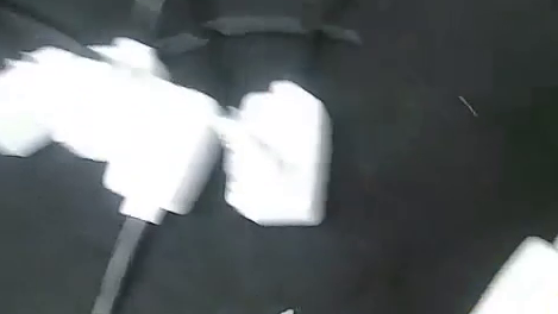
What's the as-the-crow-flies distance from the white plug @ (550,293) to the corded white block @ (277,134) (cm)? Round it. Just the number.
10
